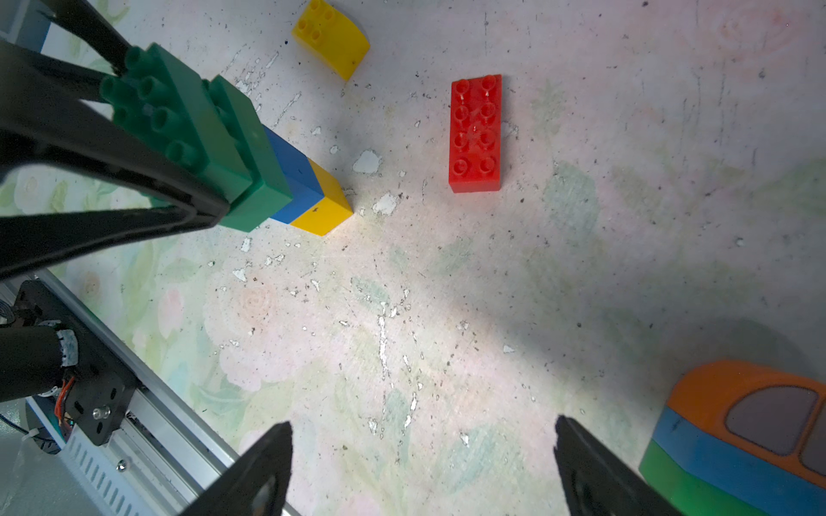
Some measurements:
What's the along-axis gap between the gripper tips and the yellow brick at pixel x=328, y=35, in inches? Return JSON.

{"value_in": 8.0}

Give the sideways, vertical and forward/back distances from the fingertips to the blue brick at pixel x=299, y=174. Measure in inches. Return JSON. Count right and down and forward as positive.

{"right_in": -2.7, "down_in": -2.2, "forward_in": 4.4}

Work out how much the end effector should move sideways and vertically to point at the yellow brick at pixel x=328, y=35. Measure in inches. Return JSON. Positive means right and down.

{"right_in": -2.7, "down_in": -5.3}

